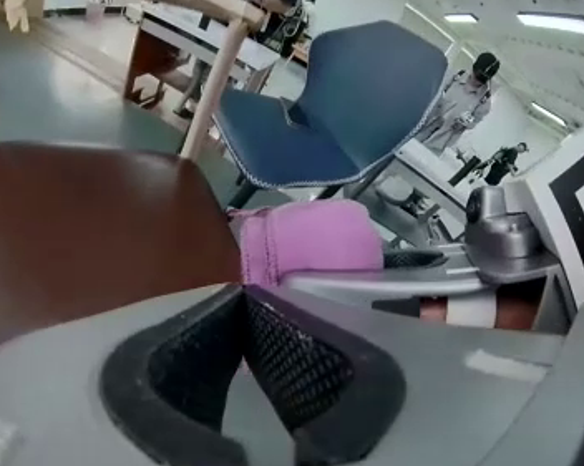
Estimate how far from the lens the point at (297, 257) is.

Around 15.2 centimetres

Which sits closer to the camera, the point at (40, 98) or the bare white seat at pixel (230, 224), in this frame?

This photo doesn't show any bare white seat.

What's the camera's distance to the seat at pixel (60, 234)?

Around 21.0 centimetres

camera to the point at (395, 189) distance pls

Around 137.1 centimetres

